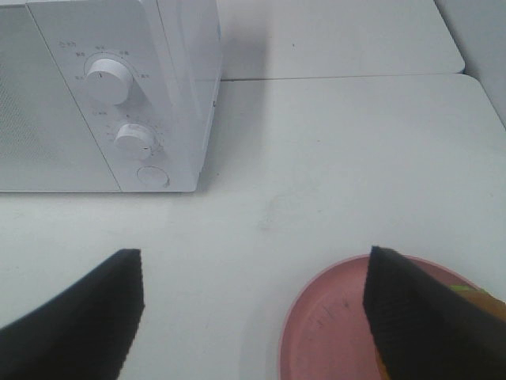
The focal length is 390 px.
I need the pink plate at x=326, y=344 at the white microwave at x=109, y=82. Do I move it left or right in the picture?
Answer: left
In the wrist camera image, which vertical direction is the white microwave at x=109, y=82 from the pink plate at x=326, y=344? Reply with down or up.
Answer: up
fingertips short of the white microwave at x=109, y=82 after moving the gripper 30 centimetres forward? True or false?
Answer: false
